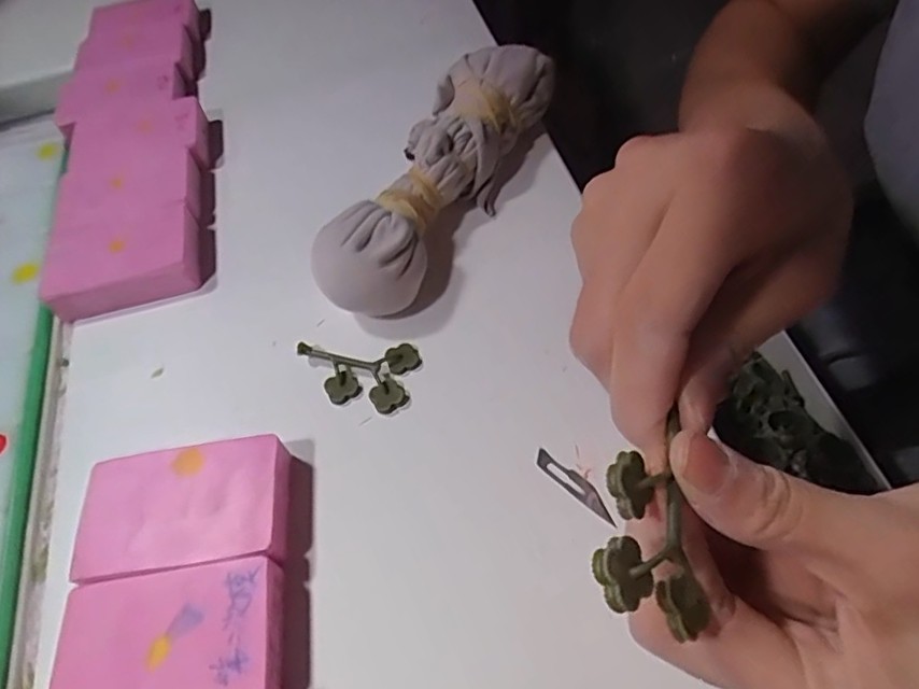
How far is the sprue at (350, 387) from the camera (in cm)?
26.1
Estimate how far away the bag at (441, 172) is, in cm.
29.7
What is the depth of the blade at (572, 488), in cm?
23.0
